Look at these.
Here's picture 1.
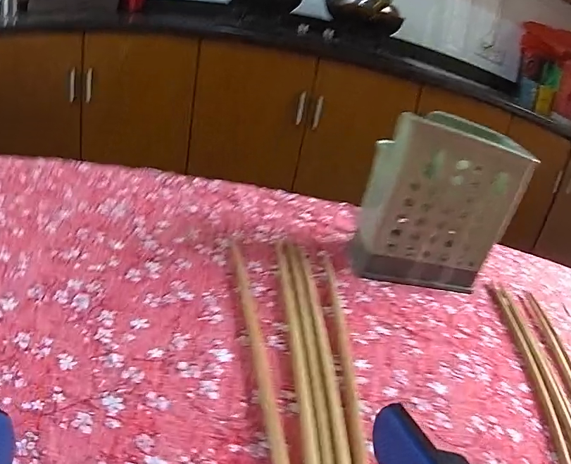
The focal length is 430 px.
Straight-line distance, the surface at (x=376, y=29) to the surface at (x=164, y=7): eighty-eight centimetres.
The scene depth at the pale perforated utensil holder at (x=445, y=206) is thirty-four centimetres.
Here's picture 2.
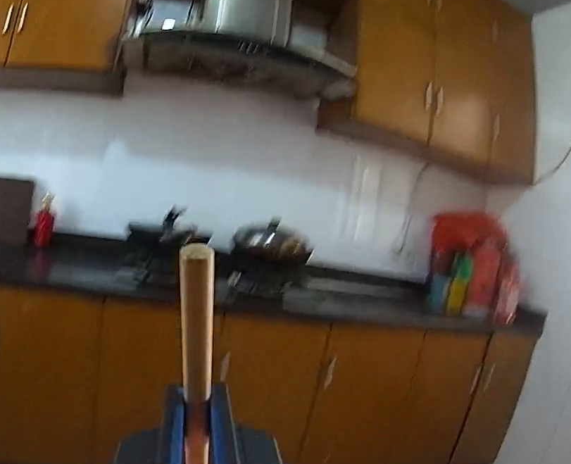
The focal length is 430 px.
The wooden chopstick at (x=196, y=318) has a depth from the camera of nine centimetres.
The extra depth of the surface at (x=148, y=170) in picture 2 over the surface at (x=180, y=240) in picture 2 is thirty-five centimetres.
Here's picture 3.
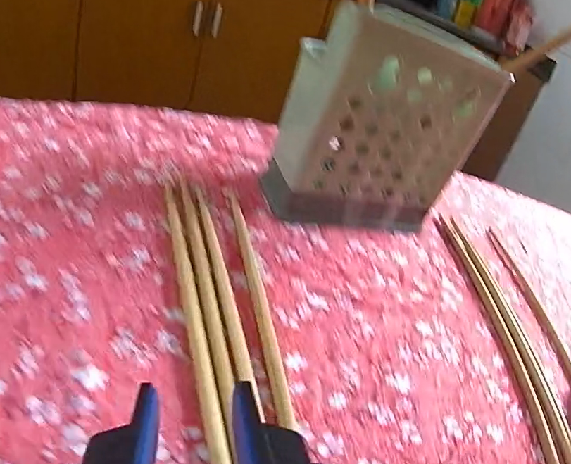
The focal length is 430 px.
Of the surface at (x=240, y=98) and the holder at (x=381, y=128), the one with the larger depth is the surface at (x=240, y=98).
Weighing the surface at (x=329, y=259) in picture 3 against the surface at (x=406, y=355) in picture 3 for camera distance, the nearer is the surface at (x=406, y=355) in picture 3.
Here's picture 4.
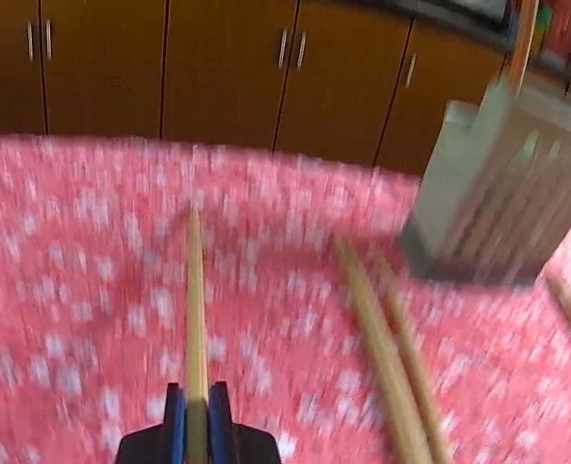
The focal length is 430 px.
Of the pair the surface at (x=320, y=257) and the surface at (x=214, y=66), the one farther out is the surface at (x=214, y=66).
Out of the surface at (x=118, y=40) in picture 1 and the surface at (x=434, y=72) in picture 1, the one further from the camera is the surface at (x=434, y=72) in picture 1.
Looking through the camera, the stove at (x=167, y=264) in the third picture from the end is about one hundred fifty centimetres away.
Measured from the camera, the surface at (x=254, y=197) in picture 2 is one hundred ninety-two centimetres away.
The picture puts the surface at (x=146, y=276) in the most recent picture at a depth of twenty-three centimetres.
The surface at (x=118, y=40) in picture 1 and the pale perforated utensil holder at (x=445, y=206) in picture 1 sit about one hundred twenty-four centimetres from each other.
